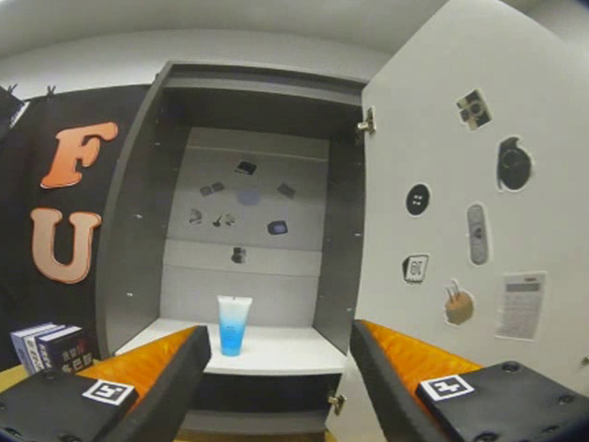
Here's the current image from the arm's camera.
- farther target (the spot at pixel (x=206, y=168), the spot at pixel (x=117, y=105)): The spot at pixel (x=117, y=105)
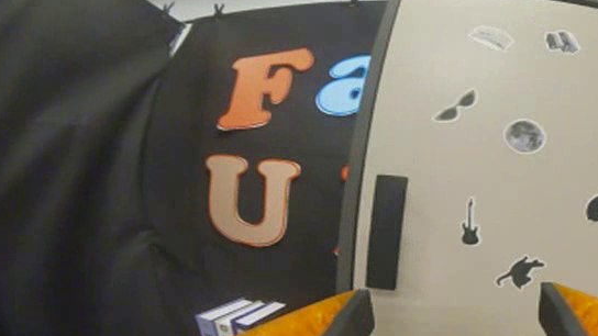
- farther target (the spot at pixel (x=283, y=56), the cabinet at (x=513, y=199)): The spot at pixel (x=283, y=56)
